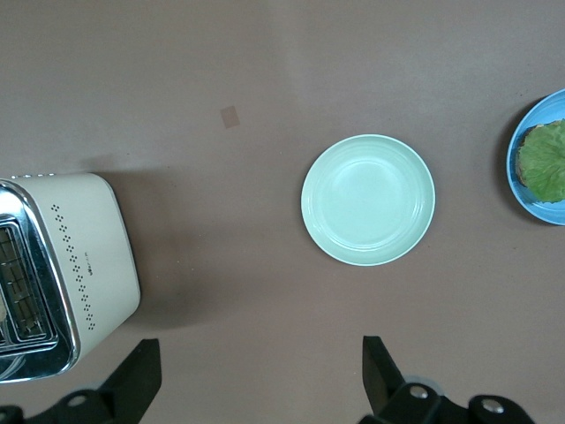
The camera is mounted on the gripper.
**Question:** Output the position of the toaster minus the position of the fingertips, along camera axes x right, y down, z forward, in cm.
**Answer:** -25.2, 2.4, 24.7

